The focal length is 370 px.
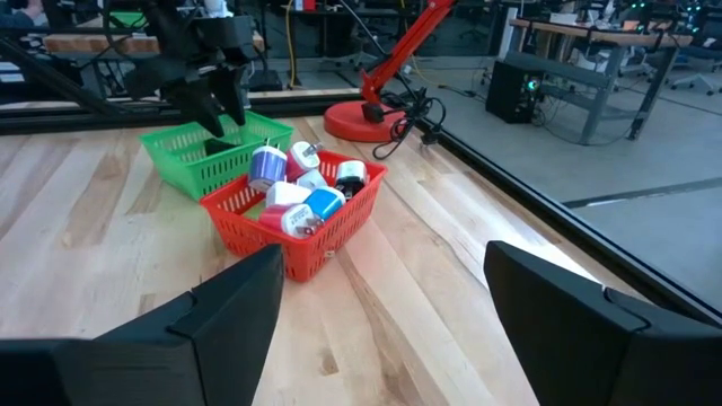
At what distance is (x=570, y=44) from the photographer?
3234 mm

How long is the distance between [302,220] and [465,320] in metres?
0.149

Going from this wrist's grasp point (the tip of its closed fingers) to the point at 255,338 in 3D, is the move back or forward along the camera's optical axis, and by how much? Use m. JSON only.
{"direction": "back", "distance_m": 0.025}

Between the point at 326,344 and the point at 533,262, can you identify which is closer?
the point at 533,262

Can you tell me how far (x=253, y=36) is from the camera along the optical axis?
439mm

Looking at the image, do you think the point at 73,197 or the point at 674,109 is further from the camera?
the point at 674,109

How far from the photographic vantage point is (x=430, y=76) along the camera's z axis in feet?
15.408

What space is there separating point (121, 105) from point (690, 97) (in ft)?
17.871

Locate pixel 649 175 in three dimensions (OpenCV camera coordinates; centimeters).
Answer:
(195.4, -18.3, 246.4)

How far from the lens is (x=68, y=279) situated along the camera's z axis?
0.303 meters

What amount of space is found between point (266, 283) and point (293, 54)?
4.296 meters

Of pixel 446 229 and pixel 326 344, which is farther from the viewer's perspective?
pixel 446 229

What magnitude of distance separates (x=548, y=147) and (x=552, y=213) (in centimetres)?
276.5

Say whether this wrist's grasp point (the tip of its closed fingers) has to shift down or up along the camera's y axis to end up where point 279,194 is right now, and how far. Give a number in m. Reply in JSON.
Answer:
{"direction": "up", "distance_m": 0.025}

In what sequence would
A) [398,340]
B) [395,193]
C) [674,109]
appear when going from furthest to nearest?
1. [674,109]
2. [395,193]
3. [398,340]

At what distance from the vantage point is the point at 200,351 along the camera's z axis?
0.199 ft

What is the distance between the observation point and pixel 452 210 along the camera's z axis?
425mm

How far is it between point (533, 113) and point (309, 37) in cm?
277.7

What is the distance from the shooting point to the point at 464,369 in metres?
0.251

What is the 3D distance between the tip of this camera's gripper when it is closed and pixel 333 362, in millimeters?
171

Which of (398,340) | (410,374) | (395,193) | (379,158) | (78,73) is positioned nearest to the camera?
(410,374)

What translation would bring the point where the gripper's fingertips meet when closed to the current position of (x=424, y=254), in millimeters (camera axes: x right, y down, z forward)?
(51, 32, 246)

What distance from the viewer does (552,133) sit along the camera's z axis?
3099 millimetres

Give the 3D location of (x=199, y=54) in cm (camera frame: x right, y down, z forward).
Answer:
(-18.6, -17.0, 42.0)

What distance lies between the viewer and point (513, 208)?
17.21 inches

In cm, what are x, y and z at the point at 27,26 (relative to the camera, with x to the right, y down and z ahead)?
(-127.8, -67.4, 139.9)

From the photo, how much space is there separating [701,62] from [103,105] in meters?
5.704
